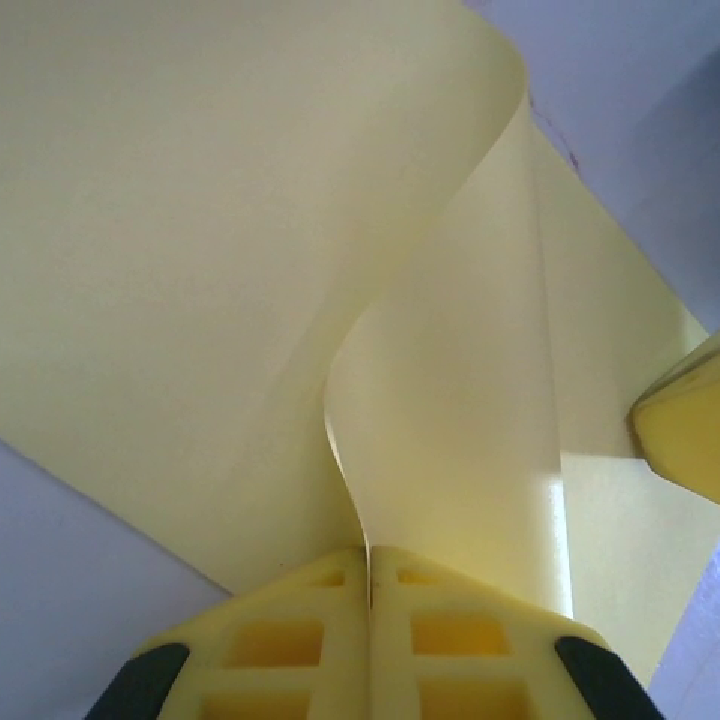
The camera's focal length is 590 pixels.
(1) Is the separation between the paper @ (156, 203) and the tool tip below 35 mm? (Y/N)
Solution: N
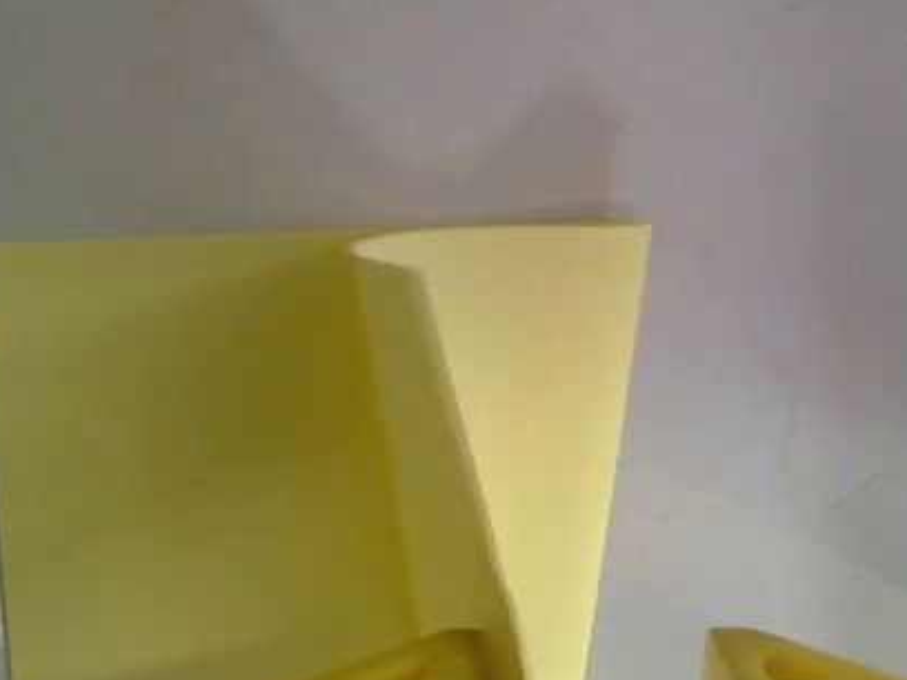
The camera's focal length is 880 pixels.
(2) Is the separation between the paper @ (292, 454) and the tool tip below 30 mm? (Y/N)
Solution: N
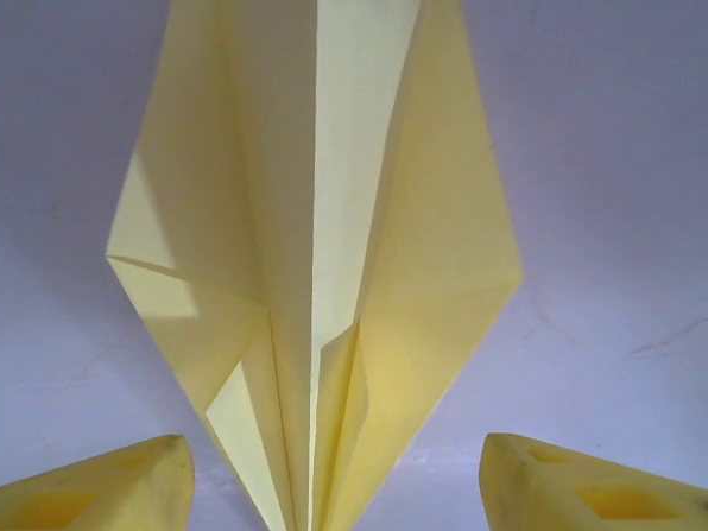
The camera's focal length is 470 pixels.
(3) Is the separation between the paper @ (313, 252) and the tool tip below 20 mm? (Y/N)
Solution: N
